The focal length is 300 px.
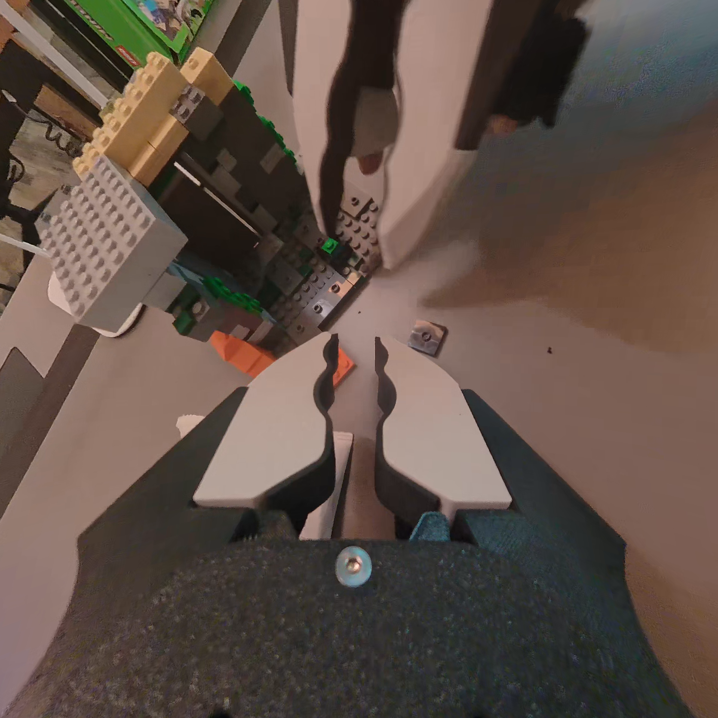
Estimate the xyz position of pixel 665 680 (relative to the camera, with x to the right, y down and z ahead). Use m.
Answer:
(0.043, 0.045, 0.042)

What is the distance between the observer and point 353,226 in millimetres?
186

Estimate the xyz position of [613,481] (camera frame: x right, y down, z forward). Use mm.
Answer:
(100, 48, 118)

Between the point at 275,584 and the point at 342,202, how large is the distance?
0.651ft

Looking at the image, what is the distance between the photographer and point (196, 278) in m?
0.141

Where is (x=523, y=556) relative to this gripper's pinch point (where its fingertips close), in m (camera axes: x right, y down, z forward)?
(0.031, 0.045, -0.089)

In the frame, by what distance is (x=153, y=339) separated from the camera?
243 millimetres

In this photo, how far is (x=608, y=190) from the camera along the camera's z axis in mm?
142

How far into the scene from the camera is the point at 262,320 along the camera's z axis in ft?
0.555

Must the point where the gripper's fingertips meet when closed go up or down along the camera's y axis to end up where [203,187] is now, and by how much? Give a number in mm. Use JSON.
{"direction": "up", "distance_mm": 86}

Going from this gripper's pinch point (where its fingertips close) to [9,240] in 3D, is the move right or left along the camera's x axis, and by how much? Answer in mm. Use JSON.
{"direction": "left", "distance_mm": 284}

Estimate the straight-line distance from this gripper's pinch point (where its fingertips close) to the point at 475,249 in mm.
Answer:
81

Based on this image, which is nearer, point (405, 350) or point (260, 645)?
point (260, 645)

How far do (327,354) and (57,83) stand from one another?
6.254 ft

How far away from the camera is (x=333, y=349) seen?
0.123 meters

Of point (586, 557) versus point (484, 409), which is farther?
point (484, 409)

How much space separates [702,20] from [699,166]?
0.079m

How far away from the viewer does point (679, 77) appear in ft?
0.460

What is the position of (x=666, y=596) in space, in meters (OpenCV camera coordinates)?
(0.108, 0.083, 0.106)

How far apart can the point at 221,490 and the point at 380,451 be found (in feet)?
0.118

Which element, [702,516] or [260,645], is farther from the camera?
[702,516]

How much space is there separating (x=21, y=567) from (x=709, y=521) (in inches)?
16.94

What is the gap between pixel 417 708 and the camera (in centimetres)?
3.6

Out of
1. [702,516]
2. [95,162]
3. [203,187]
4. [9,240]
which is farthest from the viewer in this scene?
[9,240]

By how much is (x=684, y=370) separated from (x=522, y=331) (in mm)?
58

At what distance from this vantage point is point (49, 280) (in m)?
0.330

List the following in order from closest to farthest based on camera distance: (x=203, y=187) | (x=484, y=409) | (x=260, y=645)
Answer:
(x=260, y=645) < (x=484, y=409) < (x=203, y=187)
